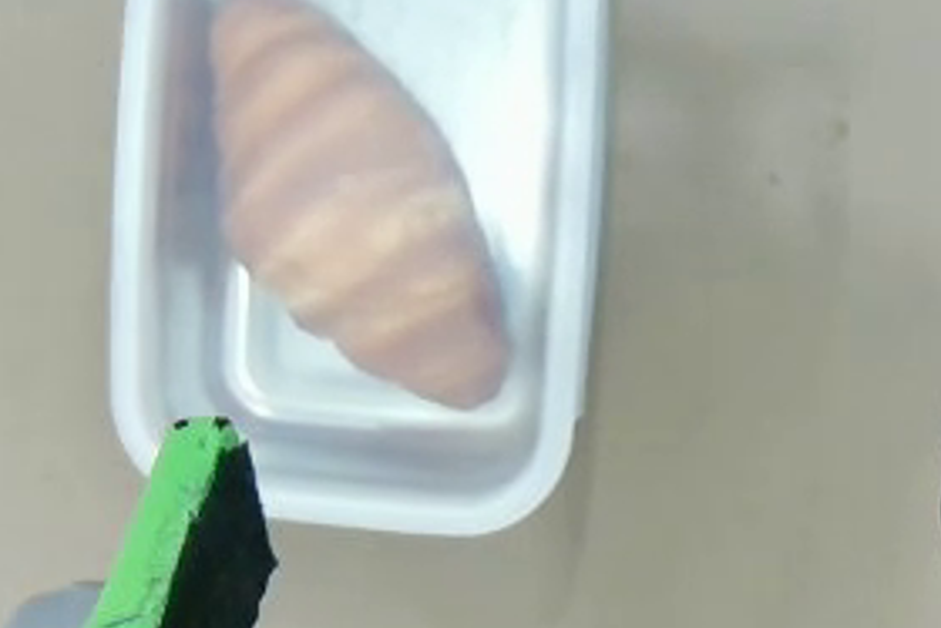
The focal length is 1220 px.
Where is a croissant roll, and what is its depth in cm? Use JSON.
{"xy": [347, 196], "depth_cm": 34.7}
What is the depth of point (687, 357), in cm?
38.5
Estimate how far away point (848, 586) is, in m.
0.384
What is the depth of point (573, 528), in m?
0.388
